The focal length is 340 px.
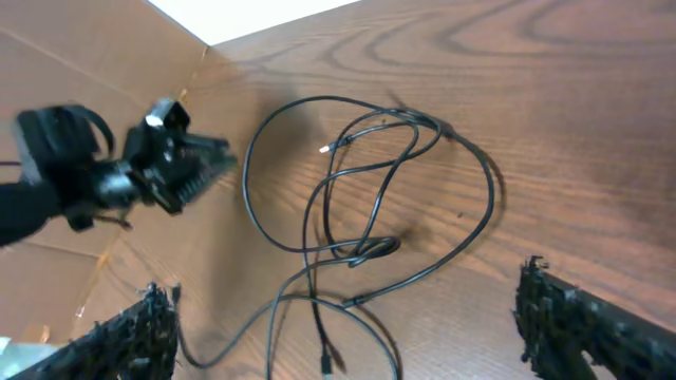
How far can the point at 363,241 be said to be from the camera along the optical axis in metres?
0.362

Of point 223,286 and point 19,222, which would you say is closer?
point 19,222

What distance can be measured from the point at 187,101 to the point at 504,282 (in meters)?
0.822

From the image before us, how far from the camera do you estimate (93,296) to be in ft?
2.559

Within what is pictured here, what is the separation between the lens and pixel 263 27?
28.64 inches

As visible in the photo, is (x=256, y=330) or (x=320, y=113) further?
(x=320, y=113)

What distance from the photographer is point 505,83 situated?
12.88 inches

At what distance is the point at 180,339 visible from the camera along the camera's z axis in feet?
1.664

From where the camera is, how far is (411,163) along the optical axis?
36.2cm

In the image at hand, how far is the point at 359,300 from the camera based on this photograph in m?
0.339

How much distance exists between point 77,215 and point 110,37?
1.874 feet

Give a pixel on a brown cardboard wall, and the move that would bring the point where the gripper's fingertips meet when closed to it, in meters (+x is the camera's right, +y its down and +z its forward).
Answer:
(63, 263), offset (-0.614, 0.136, 0.675)

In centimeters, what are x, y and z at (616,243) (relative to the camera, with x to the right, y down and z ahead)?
(19.2, 3.8, 23.2)

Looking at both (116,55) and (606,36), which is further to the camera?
(116,55)

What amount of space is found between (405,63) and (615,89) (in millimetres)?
219

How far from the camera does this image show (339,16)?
55.5 centimetres

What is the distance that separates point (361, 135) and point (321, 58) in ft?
0.630

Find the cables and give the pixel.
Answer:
[359, 250]

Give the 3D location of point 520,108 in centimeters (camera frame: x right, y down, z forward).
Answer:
(16.8, -7.2, 30.9)
